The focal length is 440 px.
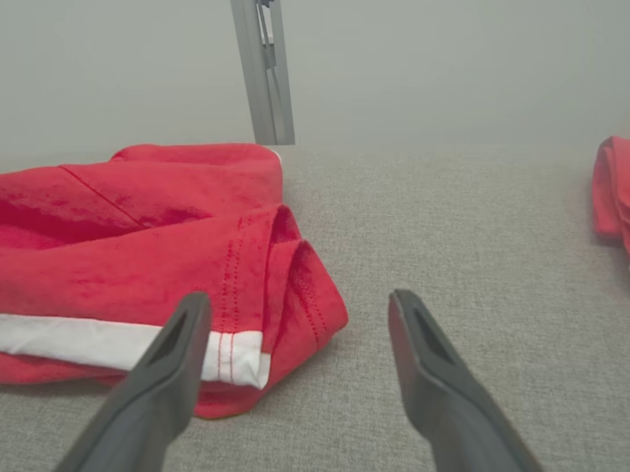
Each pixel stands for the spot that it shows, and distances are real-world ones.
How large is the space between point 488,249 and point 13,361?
9.81 inches

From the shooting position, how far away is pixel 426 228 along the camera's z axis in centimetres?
28.0

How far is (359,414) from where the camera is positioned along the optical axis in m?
0.172

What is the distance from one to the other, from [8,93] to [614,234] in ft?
3.247

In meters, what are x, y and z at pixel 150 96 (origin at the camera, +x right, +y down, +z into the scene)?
(-0.291, -0.246, 0.774)

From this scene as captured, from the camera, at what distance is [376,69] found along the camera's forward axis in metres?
0.691

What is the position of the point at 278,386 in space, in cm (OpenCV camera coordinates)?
(-1.6, 6.5, 18.5)

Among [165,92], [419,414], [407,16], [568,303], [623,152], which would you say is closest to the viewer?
[419,414]

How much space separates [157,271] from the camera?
17.9cm

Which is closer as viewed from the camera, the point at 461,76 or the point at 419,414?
the point at 419,414

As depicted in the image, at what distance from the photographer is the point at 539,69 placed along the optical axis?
0.645 metres

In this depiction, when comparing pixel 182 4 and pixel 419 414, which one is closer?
pixel 419 414

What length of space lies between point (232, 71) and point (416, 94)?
29.6 cm

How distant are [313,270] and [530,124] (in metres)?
0.621

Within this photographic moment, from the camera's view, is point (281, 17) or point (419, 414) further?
point (281, 17)

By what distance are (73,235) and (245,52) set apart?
0.566 m

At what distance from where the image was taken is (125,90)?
30.63 inches

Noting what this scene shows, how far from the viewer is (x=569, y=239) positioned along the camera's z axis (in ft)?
0.856

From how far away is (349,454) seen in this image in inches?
6.29

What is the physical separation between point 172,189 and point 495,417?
0.186 metres

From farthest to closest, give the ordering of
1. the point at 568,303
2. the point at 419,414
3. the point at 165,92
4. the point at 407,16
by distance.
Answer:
the point at 165,92 > the point at 407,16 > the point at 568,303 > the point at 419,414

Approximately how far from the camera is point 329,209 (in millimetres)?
309

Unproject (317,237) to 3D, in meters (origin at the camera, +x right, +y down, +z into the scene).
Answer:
(0.001, 0.001, 0.278)
